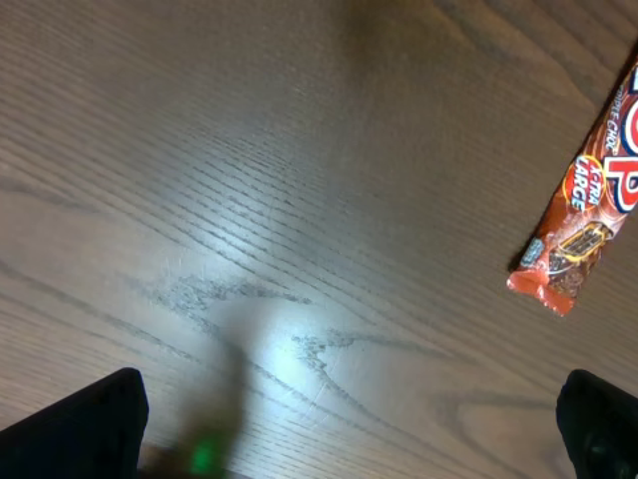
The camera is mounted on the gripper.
Which way and how far, horizontally and vertically, to line the fingers up with the bar seen at (614, 160)? Reply in plain English.

That's 150 mm to the right and 6 mm up.

Would the bar seen at (614, 160) remain out ahead of the end effector after it moves 300 mm forward? Return a boolean.

false

